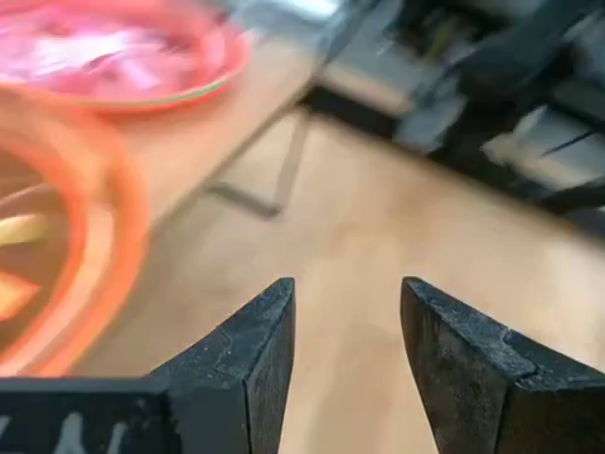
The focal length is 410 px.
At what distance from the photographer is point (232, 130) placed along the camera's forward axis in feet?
0.70

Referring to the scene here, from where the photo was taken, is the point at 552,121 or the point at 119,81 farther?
the point at 552,121

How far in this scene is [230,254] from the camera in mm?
346

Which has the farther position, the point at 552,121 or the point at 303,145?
the point at 552,121

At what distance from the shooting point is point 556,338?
368mm

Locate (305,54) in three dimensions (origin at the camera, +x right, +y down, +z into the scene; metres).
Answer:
(0.003, -0.130, 0.309)

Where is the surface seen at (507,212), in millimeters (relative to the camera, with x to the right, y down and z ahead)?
(257, -18, 502)

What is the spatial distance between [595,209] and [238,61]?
20.97 inches

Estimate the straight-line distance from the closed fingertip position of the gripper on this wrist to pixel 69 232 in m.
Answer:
0.10

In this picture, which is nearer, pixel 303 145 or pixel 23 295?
pixel 23 295

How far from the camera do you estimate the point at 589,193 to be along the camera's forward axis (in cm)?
49.0

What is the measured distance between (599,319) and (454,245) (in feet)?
0.53

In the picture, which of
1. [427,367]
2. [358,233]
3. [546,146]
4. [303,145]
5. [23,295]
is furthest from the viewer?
[546,146]

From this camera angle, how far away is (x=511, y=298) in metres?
0.39

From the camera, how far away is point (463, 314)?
0.08 m

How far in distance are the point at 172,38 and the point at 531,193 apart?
466 mm

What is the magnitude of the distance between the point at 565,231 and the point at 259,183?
0.39 metres

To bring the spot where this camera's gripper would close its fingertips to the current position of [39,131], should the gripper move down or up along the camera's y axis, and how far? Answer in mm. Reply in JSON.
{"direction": "up", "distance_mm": 57}

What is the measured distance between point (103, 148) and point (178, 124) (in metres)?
0.04

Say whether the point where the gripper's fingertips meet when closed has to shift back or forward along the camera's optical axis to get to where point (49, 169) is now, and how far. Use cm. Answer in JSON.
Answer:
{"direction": "forward", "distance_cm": 4.5}

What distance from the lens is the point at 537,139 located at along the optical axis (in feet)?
2.23

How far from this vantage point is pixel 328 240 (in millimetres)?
387

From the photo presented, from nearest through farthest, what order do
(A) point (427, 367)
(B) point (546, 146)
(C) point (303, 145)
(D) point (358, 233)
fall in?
1. (A) point (427, 367)
2. (D) point (358, 233)
3. (C) point (303, 145)
4. (B) point (546, 146)

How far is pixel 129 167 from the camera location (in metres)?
0.16

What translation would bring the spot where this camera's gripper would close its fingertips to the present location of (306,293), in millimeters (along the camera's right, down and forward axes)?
(-10, 34, 227)

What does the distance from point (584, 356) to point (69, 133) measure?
0.43 metres

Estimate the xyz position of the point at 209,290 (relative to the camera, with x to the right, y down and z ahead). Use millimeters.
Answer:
(-71, 49, 315)
